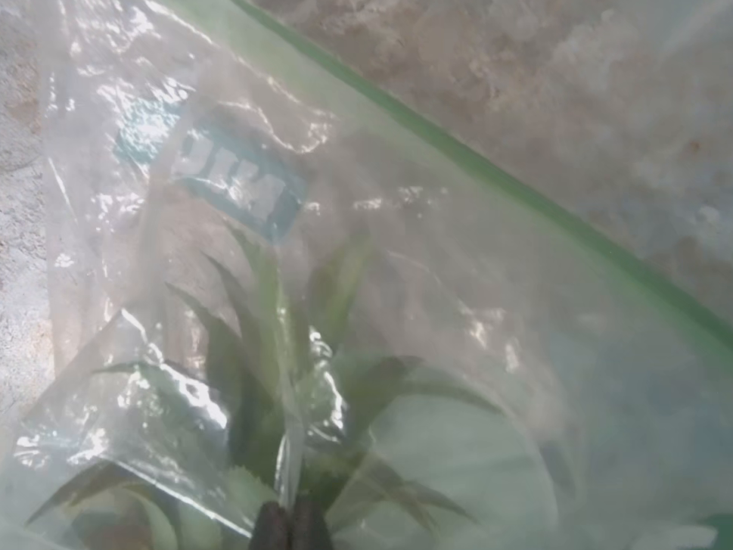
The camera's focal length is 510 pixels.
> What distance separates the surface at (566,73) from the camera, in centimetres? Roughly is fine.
17
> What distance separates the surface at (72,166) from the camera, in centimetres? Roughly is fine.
17
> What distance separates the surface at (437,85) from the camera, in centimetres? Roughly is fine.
17
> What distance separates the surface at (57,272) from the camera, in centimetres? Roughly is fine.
18
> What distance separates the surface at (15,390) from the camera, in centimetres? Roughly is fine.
19
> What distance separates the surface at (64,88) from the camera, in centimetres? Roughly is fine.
16
